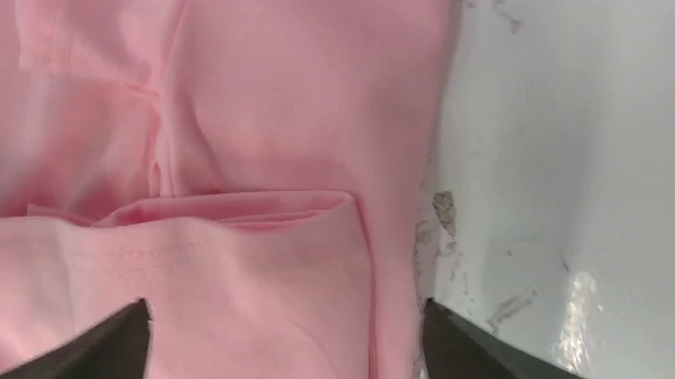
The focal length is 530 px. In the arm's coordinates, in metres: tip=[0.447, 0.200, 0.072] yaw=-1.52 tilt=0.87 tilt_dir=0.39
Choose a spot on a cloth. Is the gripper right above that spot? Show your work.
Cloth: pixel (210, 90)
Spot straight below the gripper: (324, 297)
Error right in the image ≈ -0.042 m
Error up in the image ≈ 0.074 m
Image right, in the arm's axes = (cos(yaw), sin(yaw)) = (cos(-1.52), sin(-1.52)) = (0.051, -0.999)
Image up, in the arm's axes = (-sin(yaw), cos(yaw)) = (0.999, 0.051)
Move = error right · image right + error up · image up = -0.042 · (0.051, -0.999) + 0.074 · (0.999, 0.051) = (0.072, 0.046) m
Goal = tip + move = (0.447, 0.200) + (0.072, 0.046) = (0.519, 0.246) m
Length of the move = √(0.072² + 0.046²) = 0.085 m
Lined up (within 0.02 m)? 0.085 ≥ 0.02, so no
